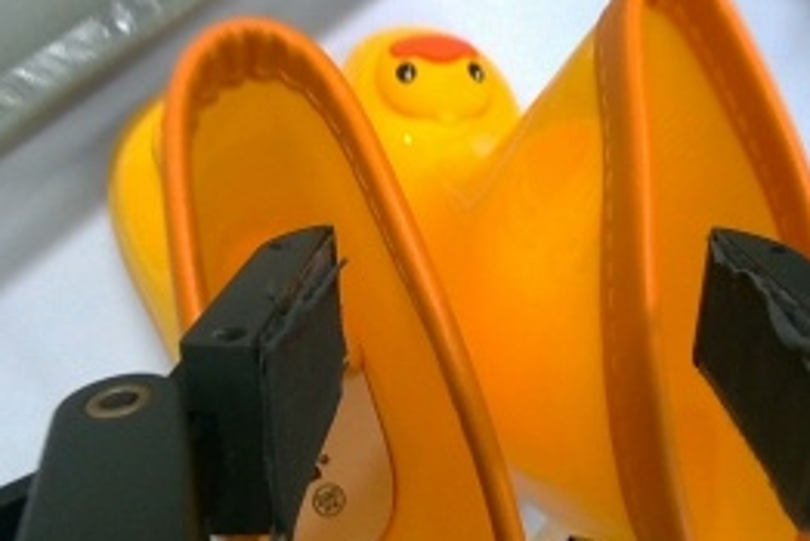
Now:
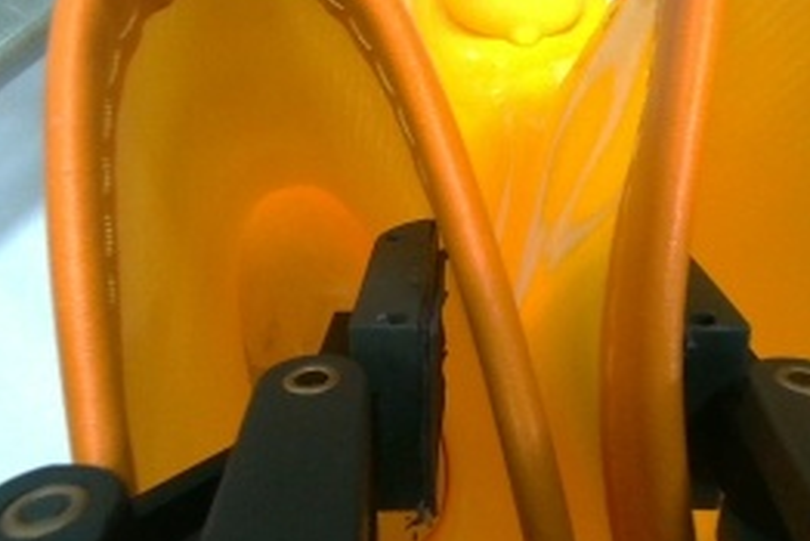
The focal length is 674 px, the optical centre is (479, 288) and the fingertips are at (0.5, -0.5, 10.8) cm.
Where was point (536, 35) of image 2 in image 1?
[456, 118]
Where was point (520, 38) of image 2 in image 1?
[444, 120]
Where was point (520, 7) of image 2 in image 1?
[444, 97]
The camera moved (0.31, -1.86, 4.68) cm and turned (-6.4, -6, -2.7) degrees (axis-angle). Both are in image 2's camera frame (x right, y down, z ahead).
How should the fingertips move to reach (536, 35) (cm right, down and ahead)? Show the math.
Same point in image 1: (456, 118)
Lens distortion: small
Corrected for the turn = (456, 118) rotated by (6.4, 6, 2.7) degrees = (537, 35)
Shift in x = 537 - 536 = 1 px, too small to triangulate
Depth by eye ≈ 21.3 cm
Right of the camera = (x - centre x) × depth / focal length = (536 - 479) × 21.3 / 674 = 1.8 cm
Down from the camera = (y - centre y) × depth / focal length = (35 - 288) × 21.3 / 674 = -8.0 cm
Offset = (right, down, depth) - fingertips = (1.8, -8.0, 21.3) - (0.5, -0.5, 10.8) = (1.3, -7.5, 10.5) cm
Is that point where the fingertips would close? no
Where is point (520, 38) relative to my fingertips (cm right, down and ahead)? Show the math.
Same point in image 1: (444, 120)
Lens distortion: small
Corrected for the turn = (444, 120) rotated by (6.4, 6, 2.7) degrees = (525, 37)
Shift in x = 525 - 520 = 5 px, too small to triangulate
Depth by eye ≈ 21.3 cm
Right of the camera = (x - centre x) × depth / focal length = (520 - 479) × 21.3 / 674 = 1.3 cm
Down from the camera = (y - centre y) × depth / focal length = (38 - 288) × 21.3 / 674 = -7.9 cm
Offset = (right, down, depth) - fingertips = (1.3, -7.9, 21.3) - (0.5, -0.5, 10.8) = (0.8, -7.4, 10.5) cm
Is that point where the fingertips would close? no
